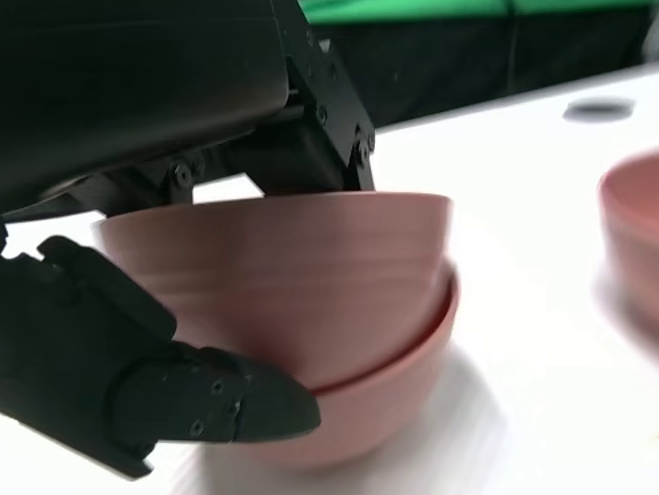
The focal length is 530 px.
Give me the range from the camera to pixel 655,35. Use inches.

36.6 inches

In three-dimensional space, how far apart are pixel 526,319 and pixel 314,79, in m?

0.191 metres

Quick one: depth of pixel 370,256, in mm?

132 millimetres

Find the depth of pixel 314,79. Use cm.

11.7 centimetres

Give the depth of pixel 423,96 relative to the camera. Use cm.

84.9 centimetres

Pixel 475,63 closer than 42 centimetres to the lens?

No

